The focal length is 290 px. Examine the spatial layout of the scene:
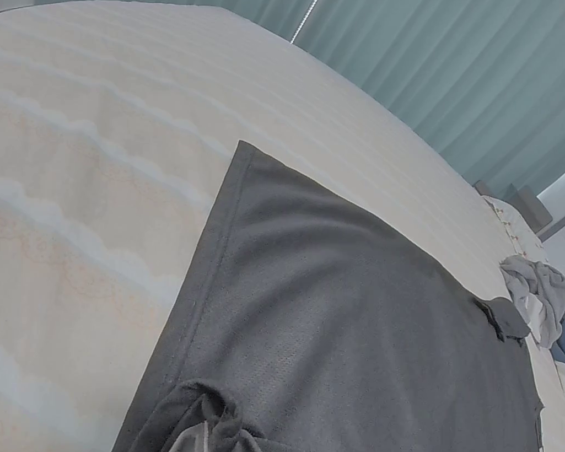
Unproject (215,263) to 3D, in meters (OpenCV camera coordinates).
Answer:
(-0.038, 0.021, 0.161)

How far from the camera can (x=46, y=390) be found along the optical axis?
7.2 cm

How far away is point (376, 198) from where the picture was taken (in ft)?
1.260

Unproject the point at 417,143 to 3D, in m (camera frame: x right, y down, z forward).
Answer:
(0.513, -0.321, 1.078)

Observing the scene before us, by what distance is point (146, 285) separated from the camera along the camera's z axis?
0.426 ft

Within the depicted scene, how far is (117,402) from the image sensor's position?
0.284 feet

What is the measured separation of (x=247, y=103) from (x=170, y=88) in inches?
4.20

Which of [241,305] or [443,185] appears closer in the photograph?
[241,305]

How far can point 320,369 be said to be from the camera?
14.8cm

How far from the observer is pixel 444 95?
4.743 feet

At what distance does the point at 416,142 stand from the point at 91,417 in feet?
4.023

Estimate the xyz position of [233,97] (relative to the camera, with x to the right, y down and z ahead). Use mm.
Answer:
(-56, -166, 358)

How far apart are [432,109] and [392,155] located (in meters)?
1.156

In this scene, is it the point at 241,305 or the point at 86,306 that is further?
the point at 241,305

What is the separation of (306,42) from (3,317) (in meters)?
1.648

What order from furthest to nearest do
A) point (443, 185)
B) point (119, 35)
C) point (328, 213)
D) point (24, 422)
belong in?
point (443, 185) > point (119, 35) > point (328, 213) > point (24, 422)

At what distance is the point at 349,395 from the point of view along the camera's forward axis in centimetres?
14.7

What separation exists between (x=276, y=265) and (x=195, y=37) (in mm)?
550

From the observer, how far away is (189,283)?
145 mm

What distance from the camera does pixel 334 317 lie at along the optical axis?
0.593 ft

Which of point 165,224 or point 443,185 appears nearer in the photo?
point 165,224

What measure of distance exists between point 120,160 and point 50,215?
0.226 ft

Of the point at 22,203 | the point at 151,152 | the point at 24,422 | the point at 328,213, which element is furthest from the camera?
the point at 328,213
